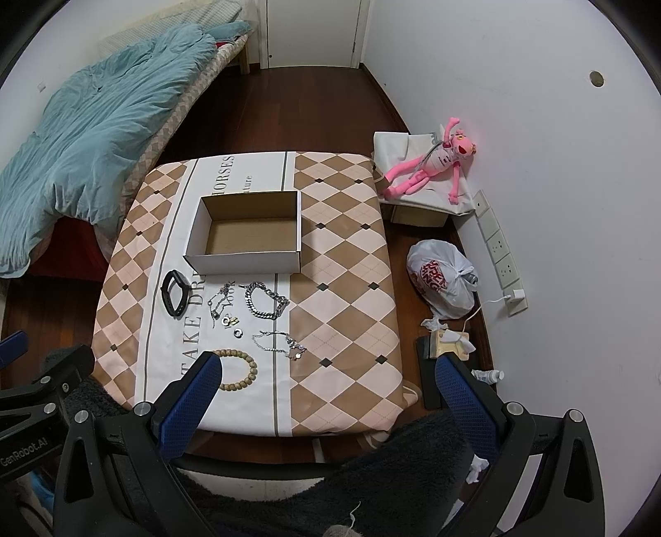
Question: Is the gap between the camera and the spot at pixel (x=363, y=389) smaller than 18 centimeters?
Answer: nope

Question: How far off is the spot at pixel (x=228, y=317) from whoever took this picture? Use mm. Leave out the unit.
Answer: 379

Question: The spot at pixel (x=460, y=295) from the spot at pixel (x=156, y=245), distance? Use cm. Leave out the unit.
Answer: 86.1

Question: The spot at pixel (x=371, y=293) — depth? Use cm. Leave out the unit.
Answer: 41.4

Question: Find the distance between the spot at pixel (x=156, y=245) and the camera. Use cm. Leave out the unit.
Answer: 42.0

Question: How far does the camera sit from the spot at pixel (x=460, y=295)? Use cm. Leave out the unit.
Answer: 76.5

